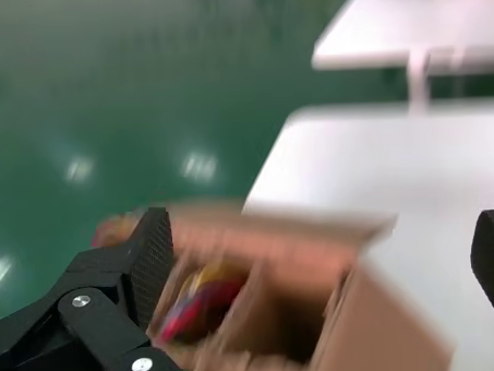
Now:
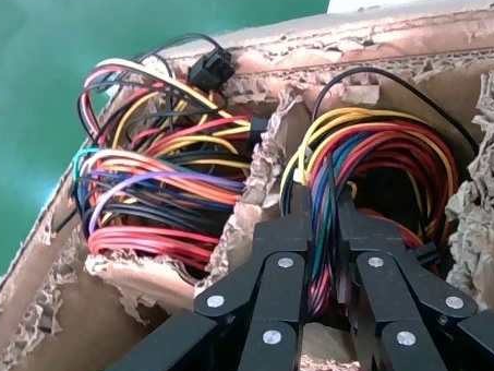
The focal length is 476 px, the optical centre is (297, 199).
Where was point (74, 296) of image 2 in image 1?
hidden
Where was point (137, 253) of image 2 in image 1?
hidden
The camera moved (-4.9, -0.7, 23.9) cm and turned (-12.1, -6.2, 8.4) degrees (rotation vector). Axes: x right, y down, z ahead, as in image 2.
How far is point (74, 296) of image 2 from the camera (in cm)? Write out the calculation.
In image 1: hidden, so can't triangulate
Estimated depth ≈ 20.6 cm
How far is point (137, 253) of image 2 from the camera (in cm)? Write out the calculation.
In image 1: hidden, so can't triangulate
Estimated depth ≈ 18.7 cm
